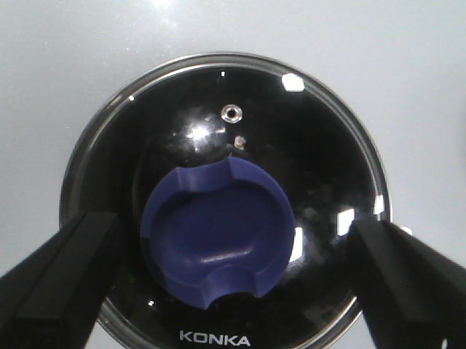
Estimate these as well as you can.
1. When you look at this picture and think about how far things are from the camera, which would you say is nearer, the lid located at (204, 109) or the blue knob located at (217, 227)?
the blue knob
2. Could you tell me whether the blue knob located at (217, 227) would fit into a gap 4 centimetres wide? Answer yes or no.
no
